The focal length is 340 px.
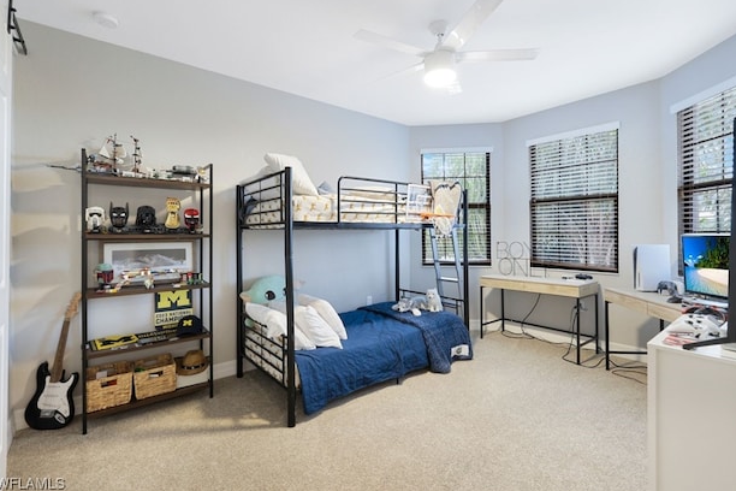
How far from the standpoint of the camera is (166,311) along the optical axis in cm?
278

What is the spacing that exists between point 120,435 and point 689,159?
495cm

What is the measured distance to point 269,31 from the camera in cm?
240

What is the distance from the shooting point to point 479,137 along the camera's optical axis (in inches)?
176

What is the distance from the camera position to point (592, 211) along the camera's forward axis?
380 cm

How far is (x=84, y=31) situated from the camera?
2401 mm

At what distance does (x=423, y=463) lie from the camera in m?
1.91

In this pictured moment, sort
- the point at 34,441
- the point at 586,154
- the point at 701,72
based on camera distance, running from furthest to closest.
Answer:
the point at 586,154
the point at 701,72
the point at 34,441

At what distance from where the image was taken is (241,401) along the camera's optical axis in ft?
8.68

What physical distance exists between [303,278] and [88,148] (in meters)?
2.07

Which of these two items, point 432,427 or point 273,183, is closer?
point 432,427

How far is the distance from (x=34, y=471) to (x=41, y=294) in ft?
3.58

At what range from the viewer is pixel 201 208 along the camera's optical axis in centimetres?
291

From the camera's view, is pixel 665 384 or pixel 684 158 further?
pixel 684 158

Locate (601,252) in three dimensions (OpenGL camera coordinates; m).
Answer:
(2.56, -0.07, -3.74)

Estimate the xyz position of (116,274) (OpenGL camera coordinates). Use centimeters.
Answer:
(-186, -22, -252)

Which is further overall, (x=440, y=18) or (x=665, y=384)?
(x=440, y=18)

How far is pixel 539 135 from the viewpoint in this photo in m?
4.11

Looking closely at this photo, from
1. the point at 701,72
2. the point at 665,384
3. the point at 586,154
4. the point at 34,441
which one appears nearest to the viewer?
the point at 665,384

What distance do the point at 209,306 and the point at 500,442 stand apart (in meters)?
2.40

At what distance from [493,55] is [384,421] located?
254 centimetres

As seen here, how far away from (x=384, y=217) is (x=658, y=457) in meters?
2.25

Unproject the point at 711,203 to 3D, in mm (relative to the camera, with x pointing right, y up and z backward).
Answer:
(2866, 348, -2850)
